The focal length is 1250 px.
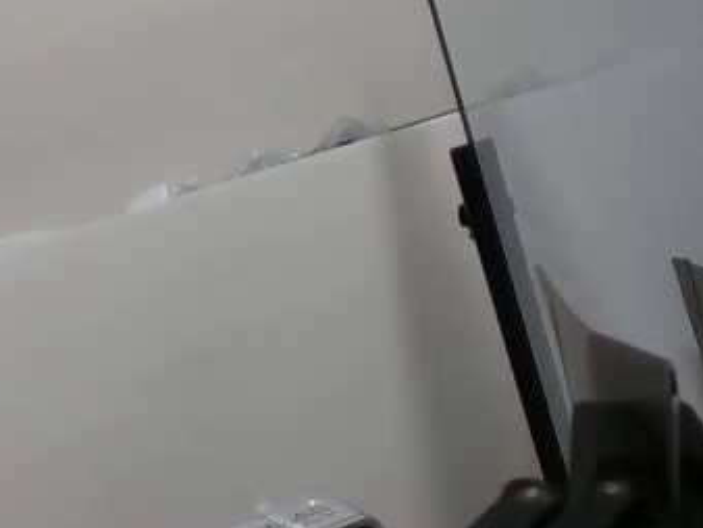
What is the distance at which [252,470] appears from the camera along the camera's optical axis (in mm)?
1068

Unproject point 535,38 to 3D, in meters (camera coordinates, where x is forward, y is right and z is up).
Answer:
(0.536, 0.078, 0.096)

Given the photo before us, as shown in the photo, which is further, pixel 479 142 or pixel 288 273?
pixel 288 273

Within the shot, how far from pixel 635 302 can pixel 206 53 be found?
84.4cm

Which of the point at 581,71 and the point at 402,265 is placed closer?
the point at 581,71

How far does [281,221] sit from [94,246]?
17.0cm

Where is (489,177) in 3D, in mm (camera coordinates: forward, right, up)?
(866, 95, 59)

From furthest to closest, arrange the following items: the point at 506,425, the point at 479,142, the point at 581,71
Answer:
the point at 506,425
the point at 479,142
the point at 581,71

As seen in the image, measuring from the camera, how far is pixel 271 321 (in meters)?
1.080

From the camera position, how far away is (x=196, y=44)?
125.0cm

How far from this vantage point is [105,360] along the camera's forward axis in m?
1.093

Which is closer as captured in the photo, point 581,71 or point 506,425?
point 581,71

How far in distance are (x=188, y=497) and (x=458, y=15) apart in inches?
20.30

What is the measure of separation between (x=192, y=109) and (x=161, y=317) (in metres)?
0.251

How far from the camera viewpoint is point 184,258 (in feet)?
3.593

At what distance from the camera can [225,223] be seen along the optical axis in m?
1.094

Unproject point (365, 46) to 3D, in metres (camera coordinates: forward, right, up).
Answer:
(1.228, 0.013, 0.213)

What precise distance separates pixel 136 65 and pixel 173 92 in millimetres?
49

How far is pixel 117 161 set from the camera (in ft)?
4.095

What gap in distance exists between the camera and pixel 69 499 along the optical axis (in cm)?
108.1

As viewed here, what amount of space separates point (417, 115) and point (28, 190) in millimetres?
397

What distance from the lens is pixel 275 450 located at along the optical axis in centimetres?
106.8

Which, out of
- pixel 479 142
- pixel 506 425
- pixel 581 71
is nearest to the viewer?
pixel 581 71
